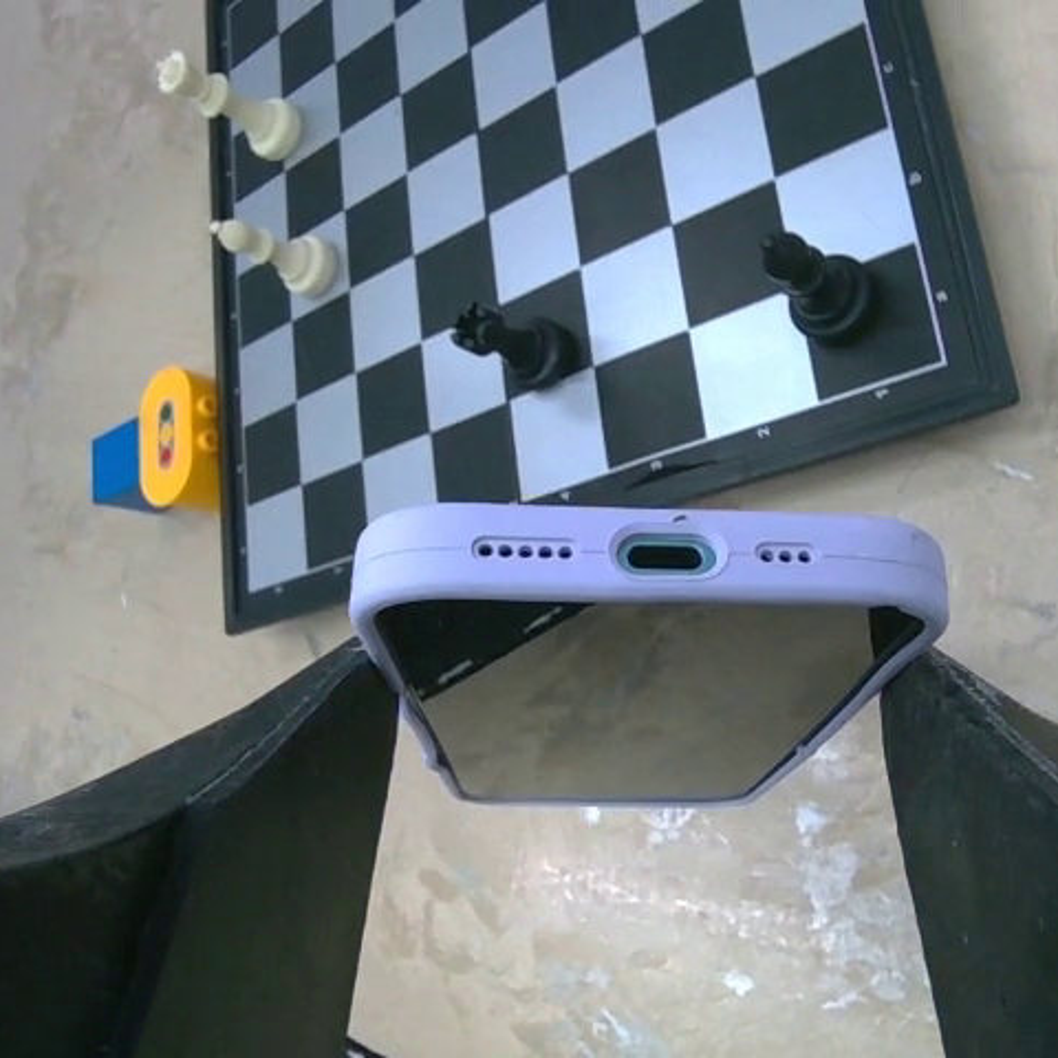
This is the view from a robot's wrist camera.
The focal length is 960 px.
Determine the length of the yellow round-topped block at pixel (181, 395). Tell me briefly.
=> 6.1 centimeters, roughly.
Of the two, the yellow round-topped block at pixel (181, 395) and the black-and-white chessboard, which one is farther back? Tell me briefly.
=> Probably the yellow round-topped block.
